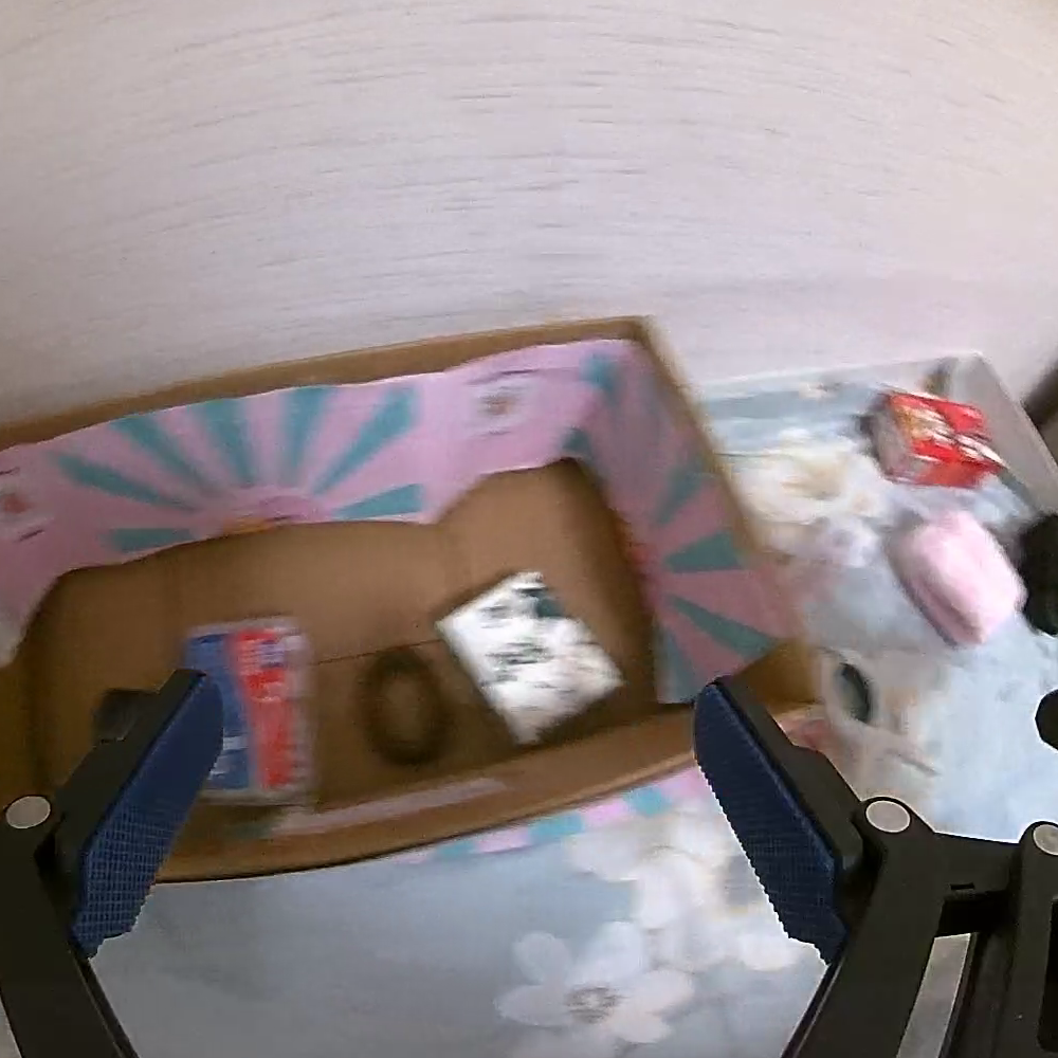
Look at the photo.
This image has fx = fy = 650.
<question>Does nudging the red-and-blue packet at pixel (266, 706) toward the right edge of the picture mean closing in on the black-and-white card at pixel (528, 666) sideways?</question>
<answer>Yes</answer>
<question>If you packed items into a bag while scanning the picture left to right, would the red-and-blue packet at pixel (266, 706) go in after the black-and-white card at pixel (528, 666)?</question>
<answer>No</answer>
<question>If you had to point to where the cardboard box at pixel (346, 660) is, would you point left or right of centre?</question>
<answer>Left</answer>
